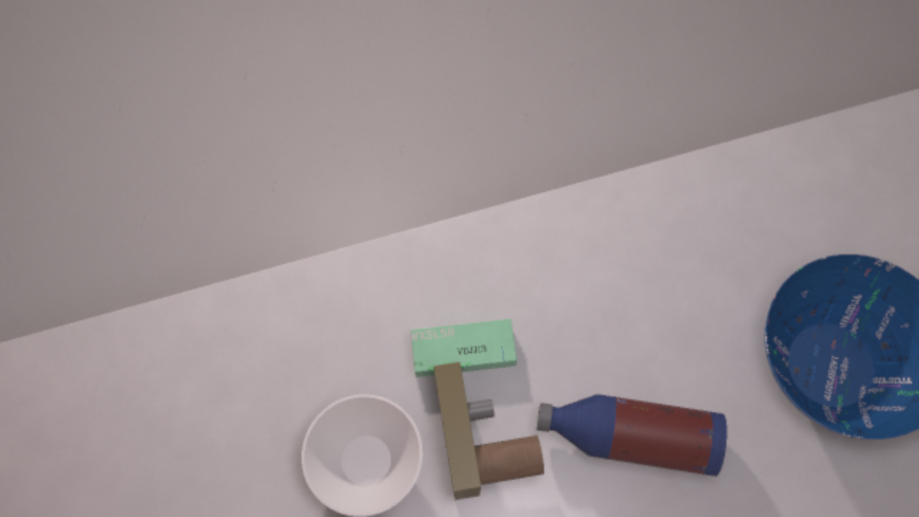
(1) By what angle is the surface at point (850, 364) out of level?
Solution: Approximately 0 deg.
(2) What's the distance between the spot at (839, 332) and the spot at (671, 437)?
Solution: Approximately 0.258 m.
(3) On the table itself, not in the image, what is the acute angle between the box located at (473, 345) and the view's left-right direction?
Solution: Approximately 7 deg.
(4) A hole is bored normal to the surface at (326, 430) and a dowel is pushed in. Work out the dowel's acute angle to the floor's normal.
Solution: Approximately 54 deg.
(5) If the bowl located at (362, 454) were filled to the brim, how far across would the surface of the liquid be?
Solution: Approximately 0.121 m.
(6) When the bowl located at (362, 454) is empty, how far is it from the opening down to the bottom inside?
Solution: Approximately 0.046 m.
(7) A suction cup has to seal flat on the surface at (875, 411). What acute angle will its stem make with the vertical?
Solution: Approximately 54 deg.
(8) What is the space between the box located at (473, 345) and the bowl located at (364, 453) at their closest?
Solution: Approximately 0.050 m.
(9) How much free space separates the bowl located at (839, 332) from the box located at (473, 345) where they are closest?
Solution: Approximately 0.265 m.
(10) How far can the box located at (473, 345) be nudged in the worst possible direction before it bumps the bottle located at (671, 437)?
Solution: Approximately 0.055 m.
